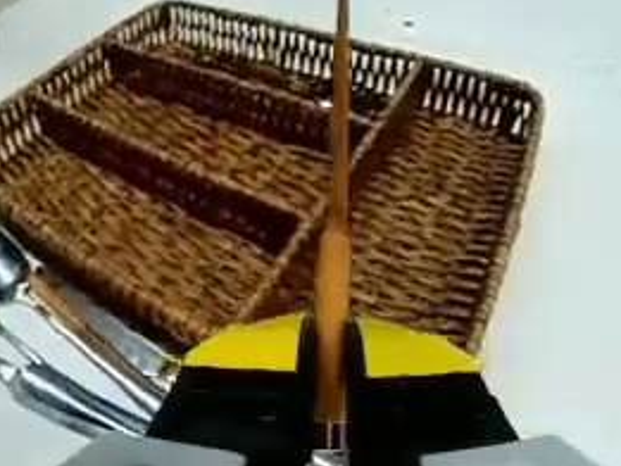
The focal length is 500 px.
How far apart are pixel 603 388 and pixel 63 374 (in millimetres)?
289

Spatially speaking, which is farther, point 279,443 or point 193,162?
point 193,162

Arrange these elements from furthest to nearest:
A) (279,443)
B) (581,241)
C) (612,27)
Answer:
(612,27)
(581,241)
(279,443)

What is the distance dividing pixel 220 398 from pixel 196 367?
0.012 m

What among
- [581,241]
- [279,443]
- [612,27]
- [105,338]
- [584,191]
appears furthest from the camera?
[612,27]

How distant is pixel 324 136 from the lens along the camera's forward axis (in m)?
0.338

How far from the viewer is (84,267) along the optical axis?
0.247 metres

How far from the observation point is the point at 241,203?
0.286 m

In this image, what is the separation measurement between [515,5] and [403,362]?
582 millimetres

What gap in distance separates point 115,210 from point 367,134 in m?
0.173

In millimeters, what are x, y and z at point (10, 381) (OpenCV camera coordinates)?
(-166, 95, 243)

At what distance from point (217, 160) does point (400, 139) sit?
0.133 meters

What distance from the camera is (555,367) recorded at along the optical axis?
248 mm

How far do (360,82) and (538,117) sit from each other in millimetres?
145

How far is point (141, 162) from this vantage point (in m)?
0.312

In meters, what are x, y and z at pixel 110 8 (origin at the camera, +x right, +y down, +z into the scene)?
(-0.251, -0.265, 0.542)

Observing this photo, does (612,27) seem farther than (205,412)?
Yes

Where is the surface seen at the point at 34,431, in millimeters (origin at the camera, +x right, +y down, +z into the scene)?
(-143, 115, 226)

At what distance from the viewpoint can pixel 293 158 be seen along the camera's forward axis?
34.9 cm

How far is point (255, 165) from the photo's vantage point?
349mm

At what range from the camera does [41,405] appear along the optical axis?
0.236m

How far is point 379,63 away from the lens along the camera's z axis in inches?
14.53

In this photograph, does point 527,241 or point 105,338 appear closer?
point 105,338
